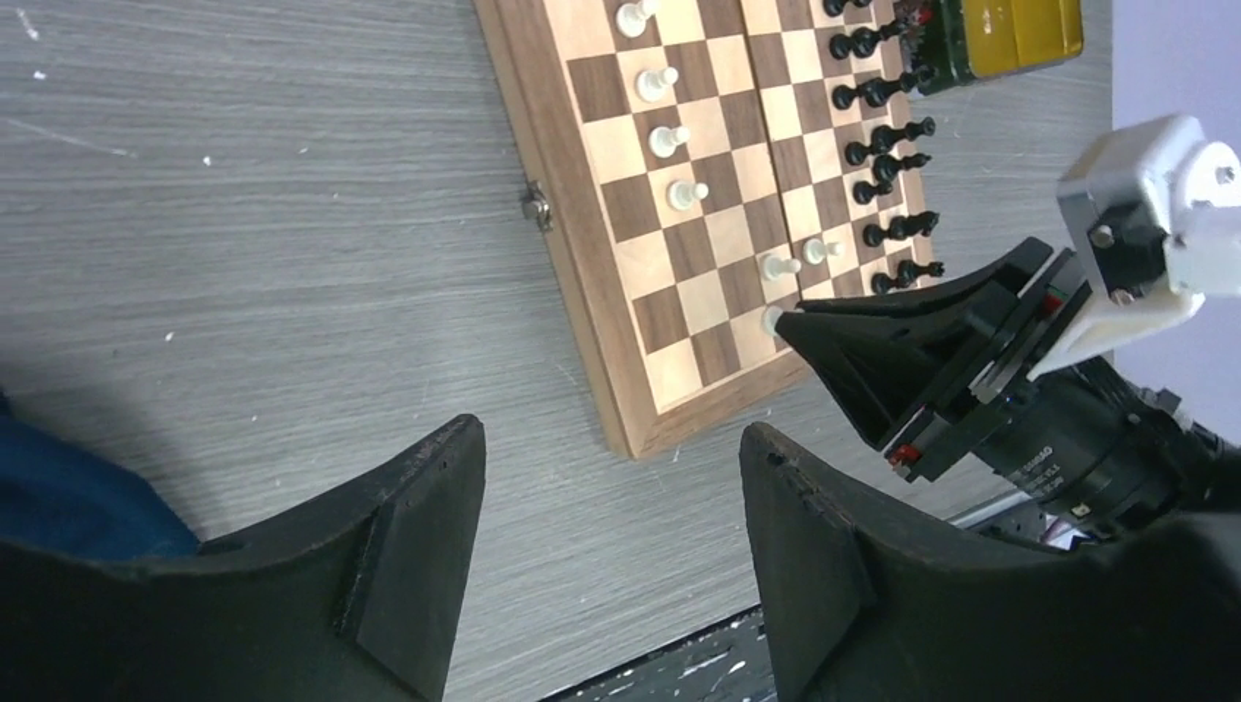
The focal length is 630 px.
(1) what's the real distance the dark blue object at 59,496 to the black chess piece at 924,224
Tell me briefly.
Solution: Close to 46.2 centimeters.
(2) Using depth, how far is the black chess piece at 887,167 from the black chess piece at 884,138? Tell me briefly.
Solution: Straight line: 1.9 centimeters.
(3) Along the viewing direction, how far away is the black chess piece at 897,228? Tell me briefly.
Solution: Approximately 42.3 centimeters.
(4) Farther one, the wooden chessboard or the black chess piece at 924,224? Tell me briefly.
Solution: The black chess piece is more distant.
